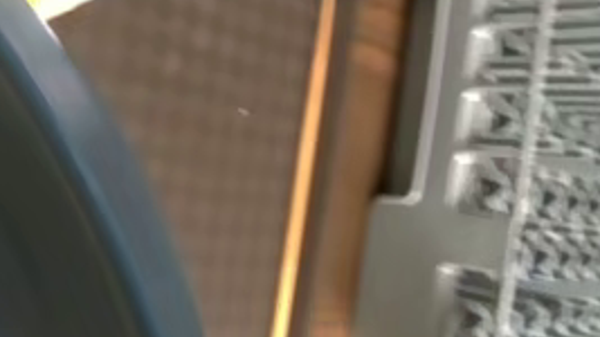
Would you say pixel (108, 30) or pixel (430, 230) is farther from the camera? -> pixel (430, 230)
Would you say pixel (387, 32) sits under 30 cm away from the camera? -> no
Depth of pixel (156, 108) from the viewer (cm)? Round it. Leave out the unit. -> 36
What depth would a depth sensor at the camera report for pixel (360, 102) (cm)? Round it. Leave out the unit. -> 48
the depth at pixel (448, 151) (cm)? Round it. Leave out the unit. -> 47
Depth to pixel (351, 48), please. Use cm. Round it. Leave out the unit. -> 47
